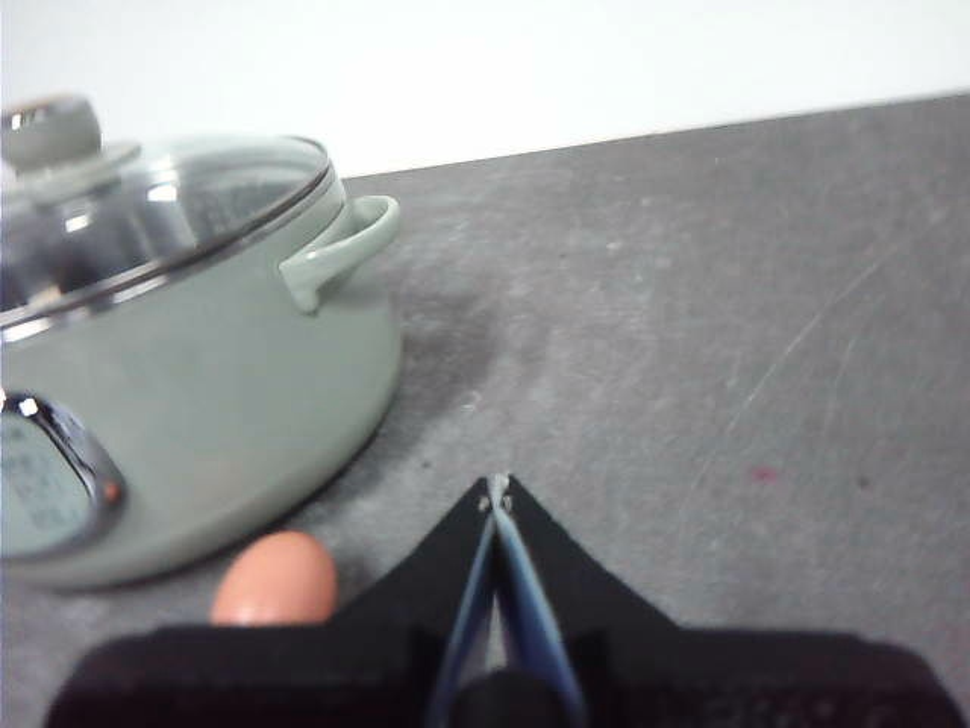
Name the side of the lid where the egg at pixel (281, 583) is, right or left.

right

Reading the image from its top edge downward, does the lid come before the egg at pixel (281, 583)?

yes

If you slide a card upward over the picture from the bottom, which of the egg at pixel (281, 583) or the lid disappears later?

the lid

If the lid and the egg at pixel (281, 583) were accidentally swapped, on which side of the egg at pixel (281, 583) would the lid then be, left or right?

right

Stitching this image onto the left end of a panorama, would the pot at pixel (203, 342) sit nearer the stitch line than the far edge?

no

